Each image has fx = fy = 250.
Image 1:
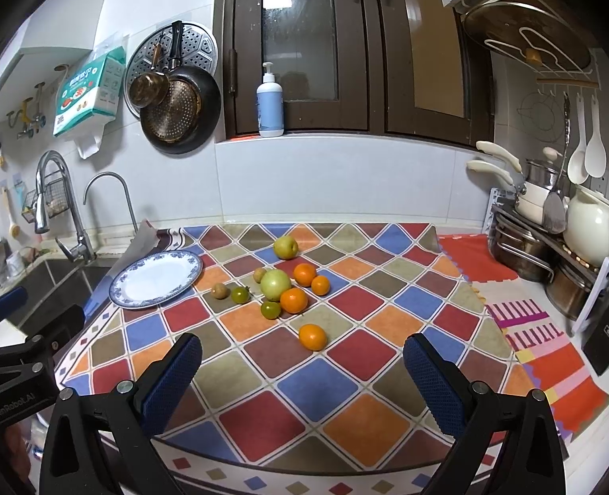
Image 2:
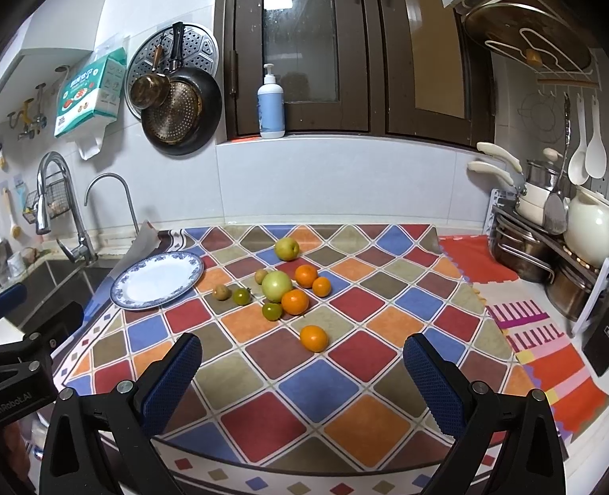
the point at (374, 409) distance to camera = 0.212 metres
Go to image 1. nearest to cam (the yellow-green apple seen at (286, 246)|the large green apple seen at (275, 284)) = the large green apple
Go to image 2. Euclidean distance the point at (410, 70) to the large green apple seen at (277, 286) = 0.607 metres
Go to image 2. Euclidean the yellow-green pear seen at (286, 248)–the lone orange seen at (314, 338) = 0.233 metres
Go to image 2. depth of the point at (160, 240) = 0.596 metres
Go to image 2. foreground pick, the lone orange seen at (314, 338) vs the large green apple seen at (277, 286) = the lone orange
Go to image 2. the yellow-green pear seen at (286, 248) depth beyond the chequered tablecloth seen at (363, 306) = 0.117 metres
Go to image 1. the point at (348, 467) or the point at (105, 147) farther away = the point at (105, 147)
